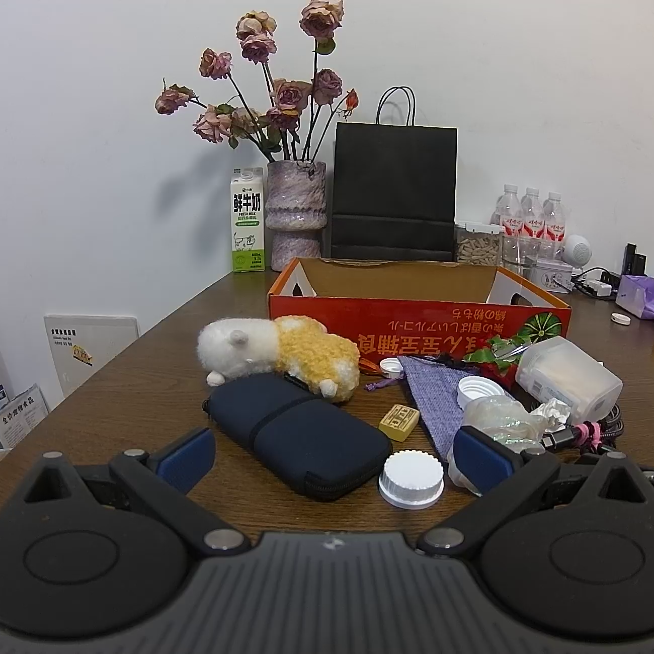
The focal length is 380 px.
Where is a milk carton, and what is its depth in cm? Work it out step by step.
Position in the image: (248, 222)
Opposite edges: (230, 220), (263, 219)
Span in the image = sqrt((263 - 230)**2 + (220 - 219)**2) = 33 px
True span ~ 7.1 cm
Distance from the camera = focal length * true span / span in the image = 380 * 7.1 / 33 = 81.8 cm
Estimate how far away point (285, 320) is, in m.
0.328
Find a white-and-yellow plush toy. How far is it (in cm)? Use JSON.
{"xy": [283, 352], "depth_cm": 30.5}
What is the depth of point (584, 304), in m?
0.650
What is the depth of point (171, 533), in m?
0.057
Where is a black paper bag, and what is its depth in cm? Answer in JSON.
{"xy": [394, 191], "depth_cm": 71.8}
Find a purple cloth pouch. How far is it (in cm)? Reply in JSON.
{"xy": [434, 393], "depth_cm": 31.0}
